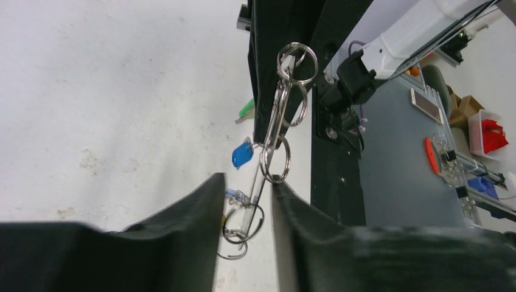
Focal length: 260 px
Input: Do I correct left or right to get aligned with the green key at [246, 109]? Reply in plain English.
Output: With respect to the fingers, the green key at [246, 109] is located on the left.
Input: Advance the TCP 10 cm along its approach direction: would it remain short of the green key at [246, 109]?
Output: Yes
